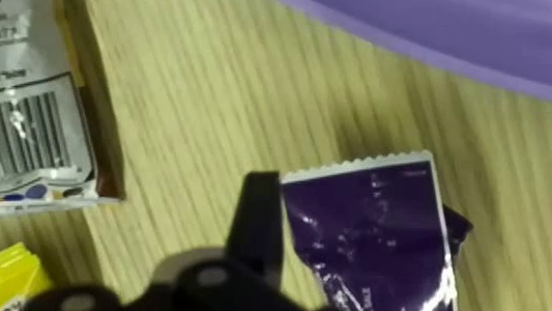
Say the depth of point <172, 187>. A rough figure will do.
9 inches
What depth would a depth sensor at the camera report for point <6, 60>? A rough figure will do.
8 inches
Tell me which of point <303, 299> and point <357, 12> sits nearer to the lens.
point <357, 12>
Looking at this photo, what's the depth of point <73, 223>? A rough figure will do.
10 inches
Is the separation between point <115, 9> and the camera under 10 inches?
yes
